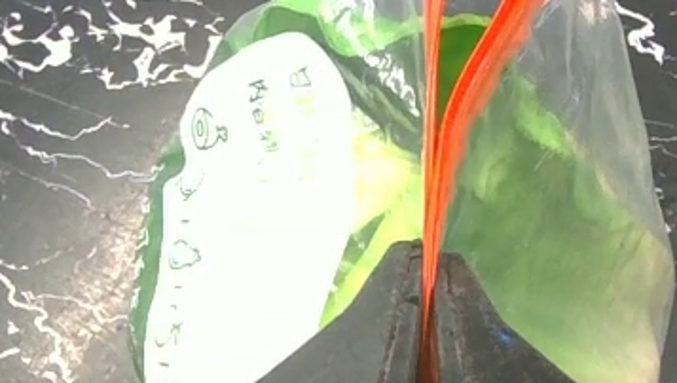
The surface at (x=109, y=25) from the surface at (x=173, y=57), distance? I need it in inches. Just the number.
1.7

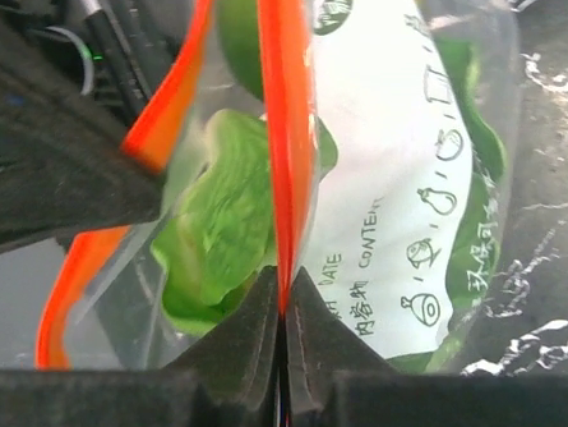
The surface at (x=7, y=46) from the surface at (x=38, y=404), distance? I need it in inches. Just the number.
4.1

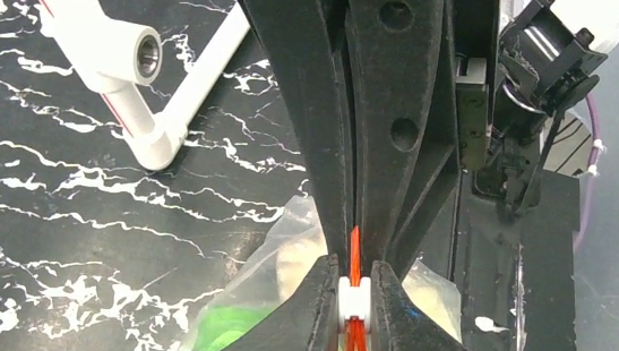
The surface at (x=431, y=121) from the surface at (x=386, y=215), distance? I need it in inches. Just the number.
1.5

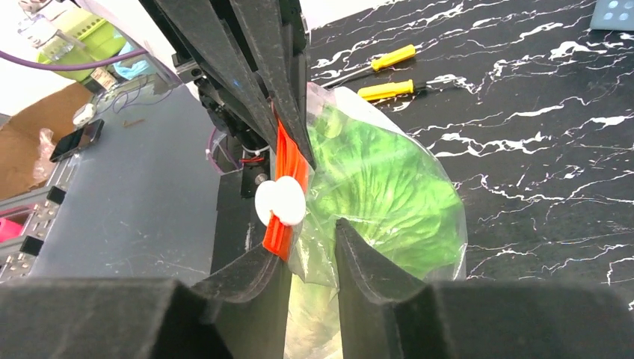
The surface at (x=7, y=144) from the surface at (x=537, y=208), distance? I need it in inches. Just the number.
57.6

